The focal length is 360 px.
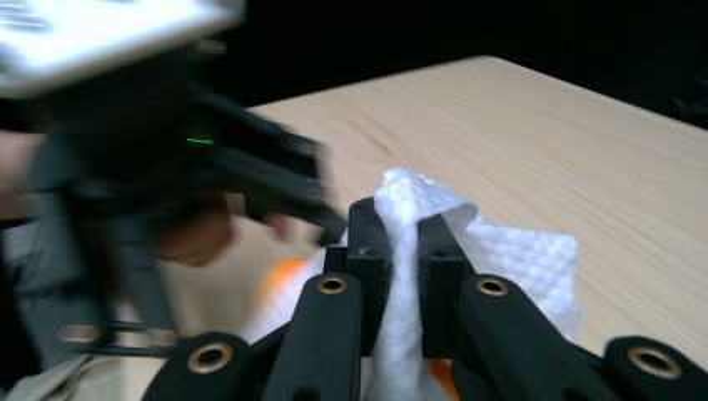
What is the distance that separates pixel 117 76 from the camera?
10.8 cm

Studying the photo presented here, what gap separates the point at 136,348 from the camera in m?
0.11

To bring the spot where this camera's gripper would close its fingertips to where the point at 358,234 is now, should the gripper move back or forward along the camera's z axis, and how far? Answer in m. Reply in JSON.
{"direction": "back", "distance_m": 0.027}

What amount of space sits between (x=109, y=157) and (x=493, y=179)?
0.31 meters

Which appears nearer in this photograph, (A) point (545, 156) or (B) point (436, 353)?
(B) point (436, 353)

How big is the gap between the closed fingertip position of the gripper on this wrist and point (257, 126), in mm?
73

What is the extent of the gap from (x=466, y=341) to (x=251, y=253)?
0.772 feet

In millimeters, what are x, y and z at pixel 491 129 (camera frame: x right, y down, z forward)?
(161, -83, 423)

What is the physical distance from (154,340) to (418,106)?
1.426ft

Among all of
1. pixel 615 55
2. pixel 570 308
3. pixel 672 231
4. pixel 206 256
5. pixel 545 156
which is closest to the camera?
pixel 570 308

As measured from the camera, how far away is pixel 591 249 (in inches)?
10.65

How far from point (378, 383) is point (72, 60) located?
0.11 m

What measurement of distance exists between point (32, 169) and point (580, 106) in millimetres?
543

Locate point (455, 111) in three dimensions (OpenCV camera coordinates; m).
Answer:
(0.131, -0.115, 0.467)

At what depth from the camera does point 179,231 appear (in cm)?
16.3

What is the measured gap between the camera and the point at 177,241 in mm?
163

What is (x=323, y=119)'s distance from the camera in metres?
0.46

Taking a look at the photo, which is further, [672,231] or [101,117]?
[672,231]

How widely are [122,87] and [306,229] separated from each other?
0.643ft

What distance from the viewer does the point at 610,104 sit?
47.2cm

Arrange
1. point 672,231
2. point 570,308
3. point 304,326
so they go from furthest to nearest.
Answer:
1. point 672,231
2. point 570,308
3. point 304,326

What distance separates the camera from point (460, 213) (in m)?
0.10

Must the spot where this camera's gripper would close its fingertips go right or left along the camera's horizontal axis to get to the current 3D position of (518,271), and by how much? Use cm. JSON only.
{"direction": "right", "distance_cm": 4.1}

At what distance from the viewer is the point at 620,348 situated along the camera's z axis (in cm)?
5.4

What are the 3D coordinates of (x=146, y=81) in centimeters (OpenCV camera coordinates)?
(-6.7, -3.9, 11.7)

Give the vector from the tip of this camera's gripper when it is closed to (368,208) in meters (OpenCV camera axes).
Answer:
(-0.005, -0.004, -0.011)

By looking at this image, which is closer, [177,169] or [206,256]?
[177,169]
